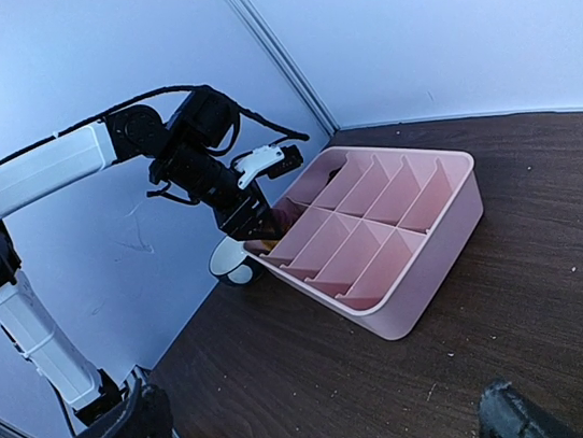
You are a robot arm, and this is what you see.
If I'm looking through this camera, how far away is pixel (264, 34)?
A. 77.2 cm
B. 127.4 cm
A

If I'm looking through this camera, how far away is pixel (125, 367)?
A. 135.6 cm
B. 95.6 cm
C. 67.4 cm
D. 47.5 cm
C

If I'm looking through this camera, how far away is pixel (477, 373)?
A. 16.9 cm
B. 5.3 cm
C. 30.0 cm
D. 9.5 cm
C

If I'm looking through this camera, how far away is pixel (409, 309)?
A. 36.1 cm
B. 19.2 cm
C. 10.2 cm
A

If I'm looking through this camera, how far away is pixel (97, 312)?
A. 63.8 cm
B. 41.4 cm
A

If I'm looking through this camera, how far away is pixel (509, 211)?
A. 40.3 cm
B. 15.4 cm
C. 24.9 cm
A

